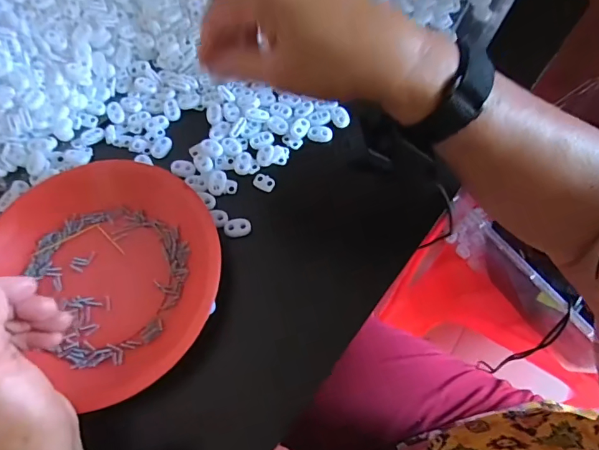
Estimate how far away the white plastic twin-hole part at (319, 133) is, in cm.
40.2
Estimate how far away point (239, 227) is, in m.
0.362
